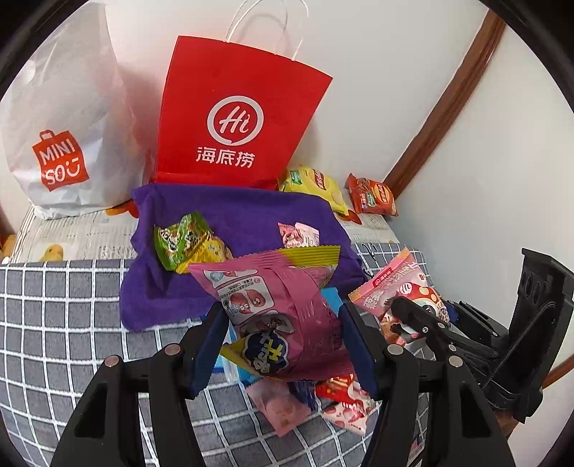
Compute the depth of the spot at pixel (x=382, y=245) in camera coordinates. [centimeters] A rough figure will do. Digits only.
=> 50
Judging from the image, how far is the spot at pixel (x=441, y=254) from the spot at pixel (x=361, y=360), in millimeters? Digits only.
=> 672
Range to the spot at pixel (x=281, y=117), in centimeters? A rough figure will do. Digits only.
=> 29
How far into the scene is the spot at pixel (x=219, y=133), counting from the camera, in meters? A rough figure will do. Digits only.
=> 0.29
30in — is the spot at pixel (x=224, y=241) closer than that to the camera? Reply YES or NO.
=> YES
